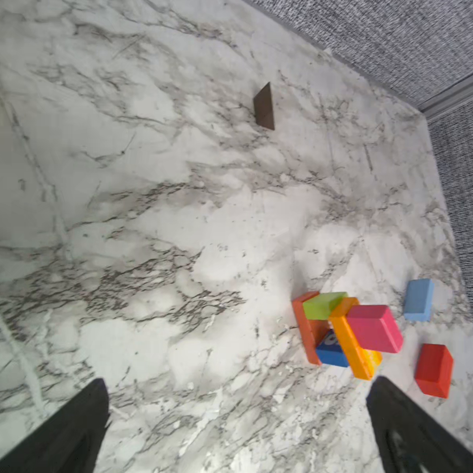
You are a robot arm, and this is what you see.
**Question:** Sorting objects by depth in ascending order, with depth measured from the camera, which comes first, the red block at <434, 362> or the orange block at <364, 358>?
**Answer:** The orange block

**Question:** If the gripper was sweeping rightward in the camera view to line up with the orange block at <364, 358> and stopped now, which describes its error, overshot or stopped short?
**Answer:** Stopped short

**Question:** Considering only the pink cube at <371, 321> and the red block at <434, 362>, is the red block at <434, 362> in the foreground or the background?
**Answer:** The background

